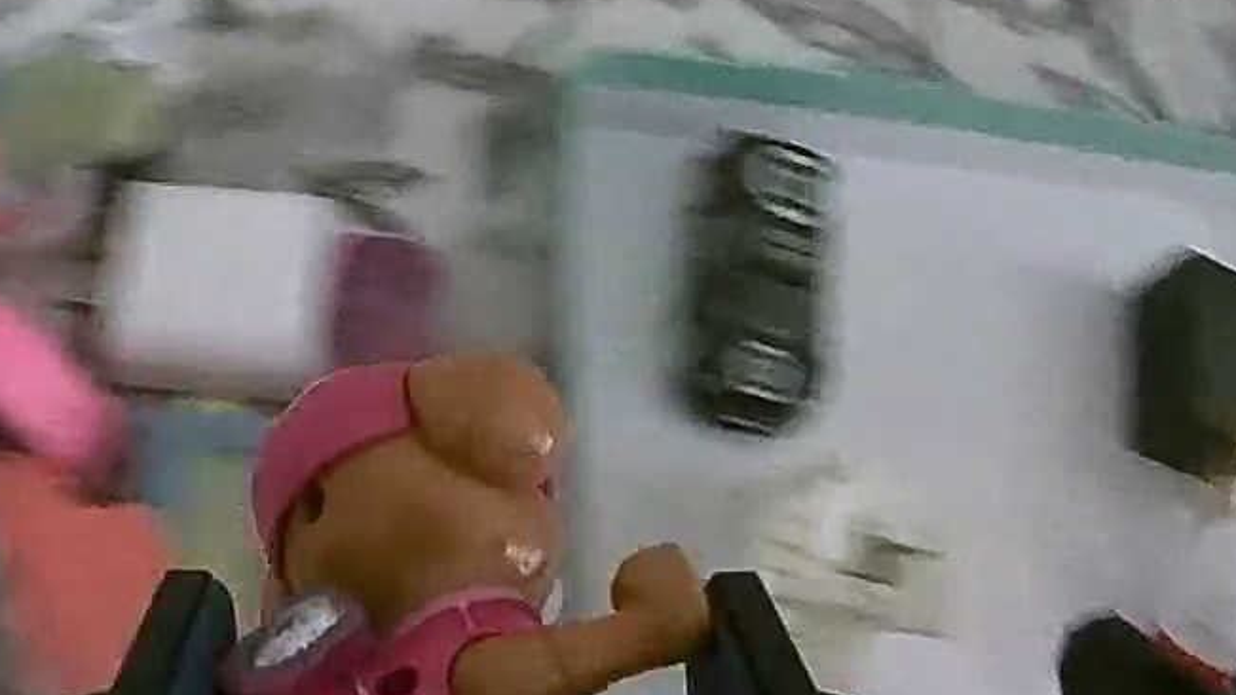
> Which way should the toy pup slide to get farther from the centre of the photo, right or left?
Left.
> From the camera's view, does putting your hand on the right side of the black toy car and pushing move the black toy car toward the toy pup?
Yes.
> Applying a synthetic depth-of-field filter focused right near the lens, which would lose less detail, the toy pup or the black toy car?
The toy pup.
